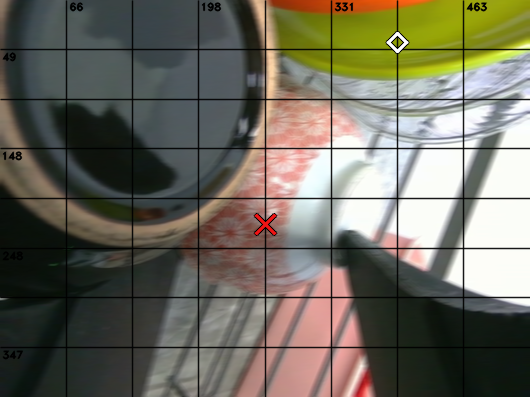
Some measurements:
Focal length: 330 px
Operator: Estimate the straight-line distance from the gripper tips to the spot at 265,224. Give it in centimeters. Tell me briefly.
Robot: The spot at 265,224 is 2.4cm away.
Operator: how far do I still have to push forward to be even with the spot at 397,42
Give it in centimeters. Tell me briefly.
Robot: 1.9cm along the approach axis.
